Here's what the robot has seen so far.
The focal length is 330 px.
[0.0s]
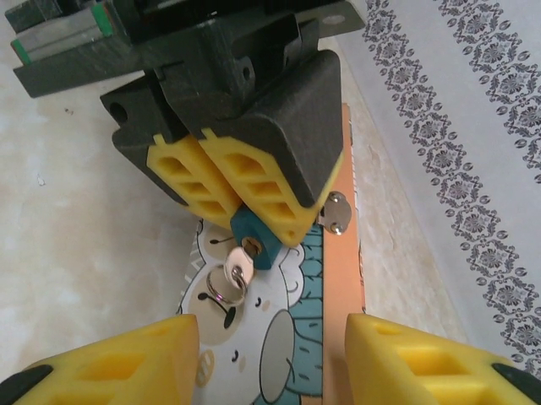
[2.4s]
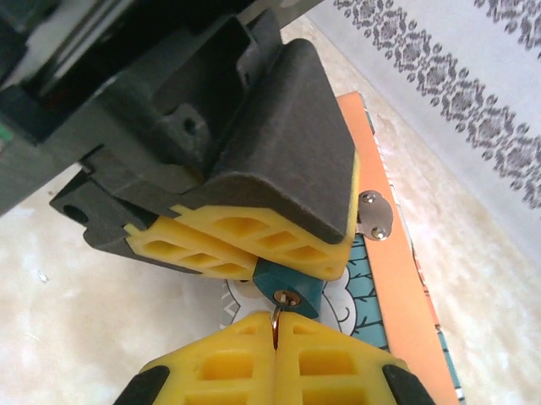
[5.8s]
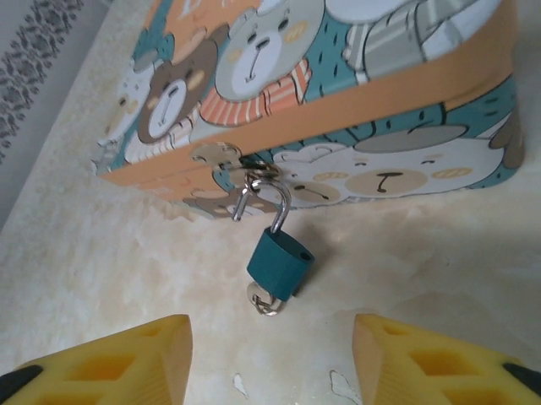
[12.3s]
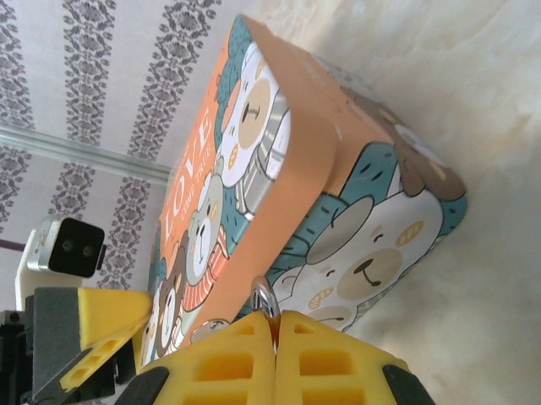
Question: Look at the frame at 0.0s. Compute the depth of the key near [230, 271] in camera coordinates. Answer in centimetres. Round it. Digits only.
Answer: 12

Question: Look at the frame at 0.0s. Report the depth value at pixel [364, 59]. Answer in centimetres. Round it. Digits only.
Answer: 67

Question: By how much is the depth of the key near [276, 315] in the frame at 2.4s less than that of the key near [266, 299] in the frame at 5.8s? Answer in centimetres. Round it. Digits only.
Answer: 7

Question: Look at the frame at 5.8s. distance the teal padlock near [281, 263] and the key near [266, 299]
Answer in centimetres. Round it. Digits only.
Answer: 3

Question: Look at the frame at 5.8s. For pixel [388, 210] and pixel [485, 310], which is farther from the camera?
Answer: pixel [388, 210]

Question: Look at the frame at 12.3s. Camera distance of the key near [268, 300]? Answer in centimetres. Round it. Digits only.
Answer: 9

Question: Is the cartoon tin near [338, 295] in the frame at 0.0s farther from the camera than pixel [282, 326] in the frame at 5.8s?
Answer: No

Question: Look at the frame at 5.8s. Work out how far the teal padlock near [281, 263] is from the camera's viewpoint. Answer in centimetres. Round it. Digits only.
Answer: 14

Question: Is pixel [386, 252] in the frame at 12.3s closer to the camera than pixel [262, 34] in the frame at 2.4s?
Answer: No

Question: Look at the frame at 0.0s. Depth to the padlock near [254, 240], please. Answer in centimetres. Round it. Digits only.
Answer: 12

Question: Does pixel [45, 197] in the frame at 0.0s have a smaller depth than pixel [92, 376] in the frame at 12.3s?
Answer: Yes

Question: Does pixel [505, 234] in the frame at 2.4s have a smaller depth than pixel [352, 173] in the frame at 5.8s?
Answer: No

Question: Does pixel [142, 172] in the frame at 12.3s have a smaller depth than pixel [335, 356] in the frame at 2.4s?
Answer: No

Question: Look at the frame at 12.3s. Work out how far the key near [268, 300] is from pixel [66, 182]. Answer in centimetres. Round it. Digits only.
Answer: 84

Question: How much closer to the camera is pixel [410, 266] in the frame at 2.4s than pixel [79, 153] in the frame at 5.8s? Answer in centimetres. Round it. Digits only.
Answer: 33

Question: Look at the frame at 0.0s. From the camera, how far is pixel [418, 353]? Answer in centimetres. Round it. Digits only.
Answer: 7

